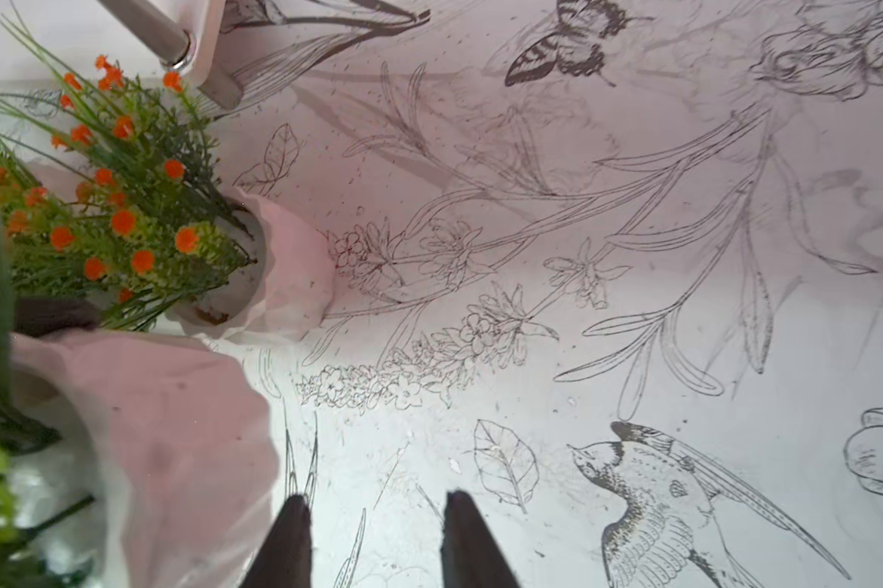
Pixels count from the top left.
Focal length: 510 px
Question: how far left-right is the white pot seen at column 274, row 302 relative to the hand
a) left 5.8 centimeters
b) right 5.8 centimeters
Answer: a

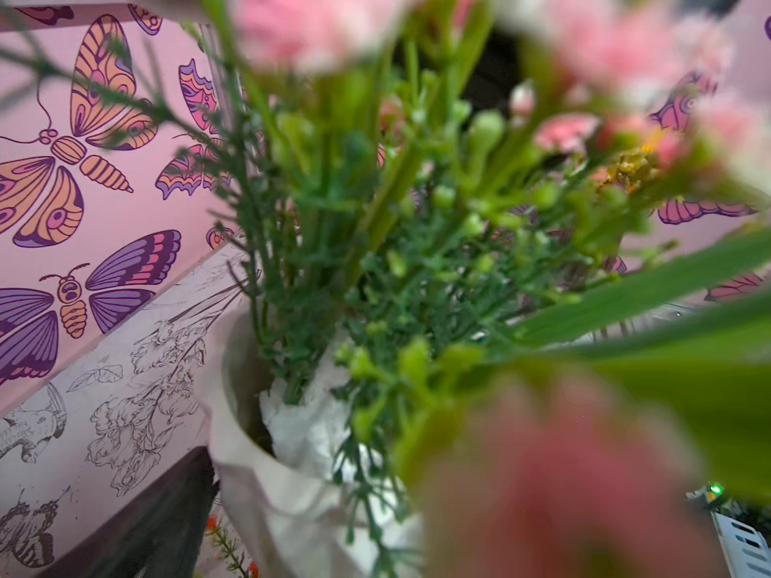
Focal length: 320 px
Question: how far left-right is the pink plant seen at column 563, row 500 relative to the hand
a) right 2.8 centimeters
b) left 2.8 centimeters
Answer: a

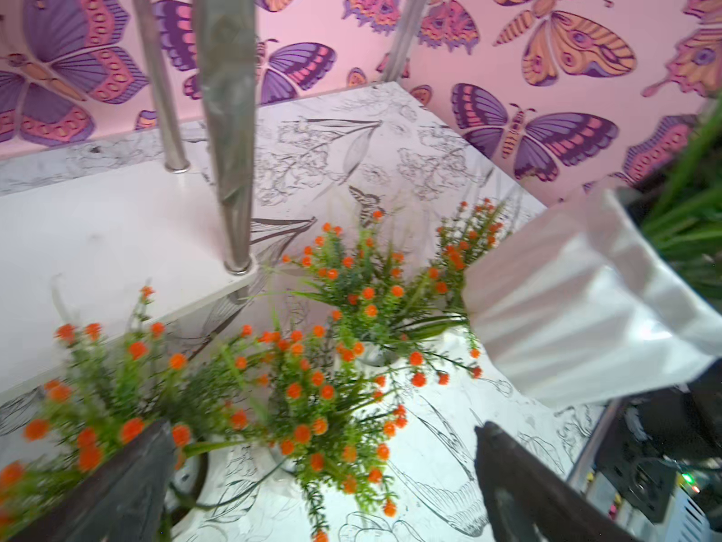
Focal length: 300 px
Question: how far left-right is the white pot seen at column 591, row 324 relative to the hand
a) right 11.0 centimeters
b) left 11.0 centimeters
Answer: a

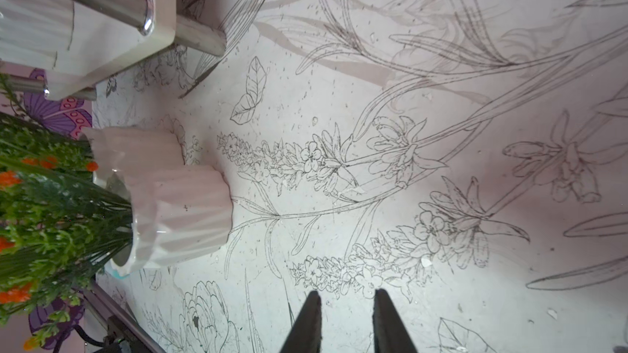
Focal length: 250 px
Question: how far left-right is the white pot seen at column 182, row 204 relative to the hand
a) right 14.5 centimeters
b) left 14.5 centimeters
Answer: b

